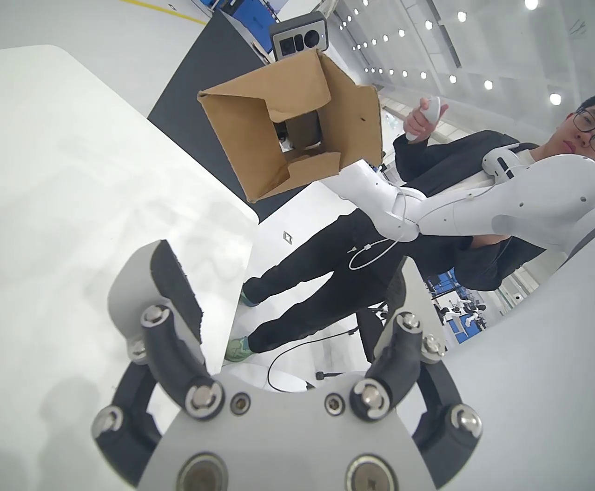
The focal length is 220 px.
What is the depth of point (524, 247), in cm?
53.9
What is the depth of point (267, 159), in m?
0.180
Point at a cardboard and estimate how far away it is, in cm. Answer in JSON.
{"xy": [331, 116], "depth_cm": 15.3}
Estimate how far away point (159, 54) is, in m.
1.974
